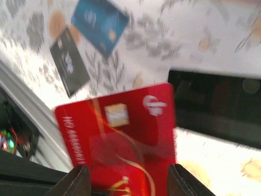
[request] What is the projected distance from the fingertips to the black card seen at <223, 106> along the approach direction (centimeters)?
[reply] Around 7.9 cm to go.
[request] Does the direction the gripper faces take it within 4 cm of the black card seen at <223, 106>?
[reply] no
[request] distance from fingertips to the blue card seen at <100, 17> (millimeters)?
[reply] I estimate 199 mm.
